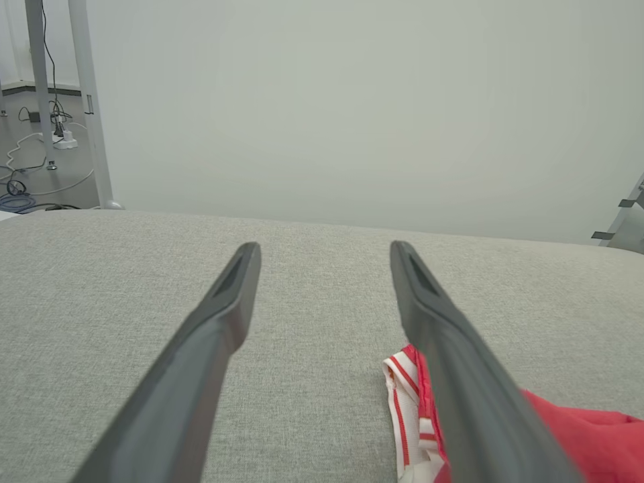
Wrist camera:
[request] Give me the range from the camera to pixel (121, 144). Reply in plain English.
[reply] The depth of pixel (121, 144) is 614 millimeters.
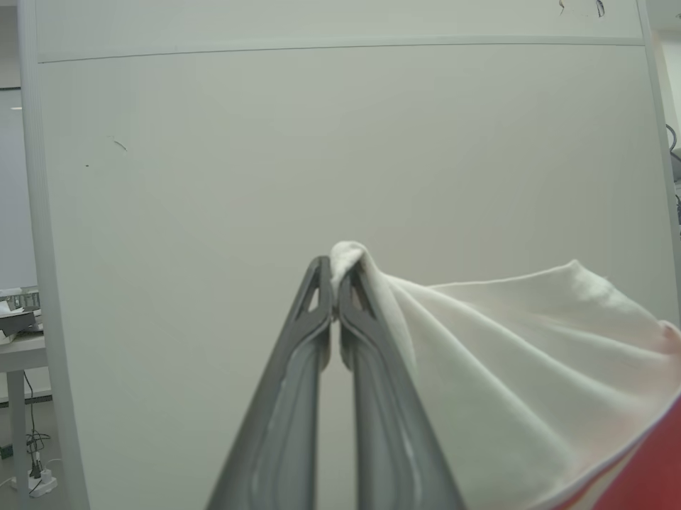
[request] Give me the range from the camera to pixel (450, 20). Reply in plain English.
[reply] The depth of pixel (450, 20) is 560 millimeters.
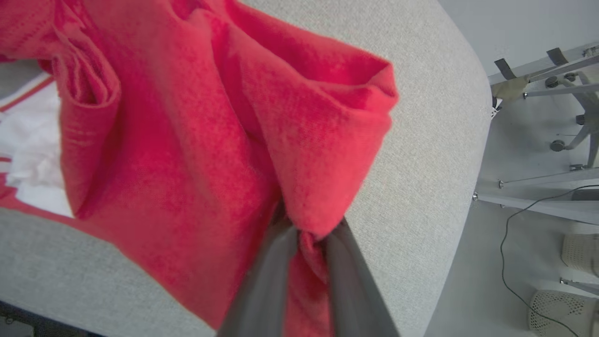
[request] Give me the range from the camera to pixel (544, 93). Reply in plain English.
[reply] The depth of pixel (544, 93) is 1250 millimeters.
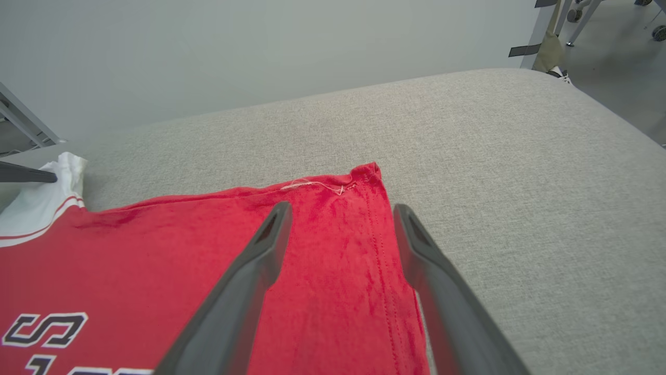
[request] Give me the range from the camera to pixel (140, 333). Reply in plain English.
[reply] The depth of pixel (140, 333) is 159 millimeters.
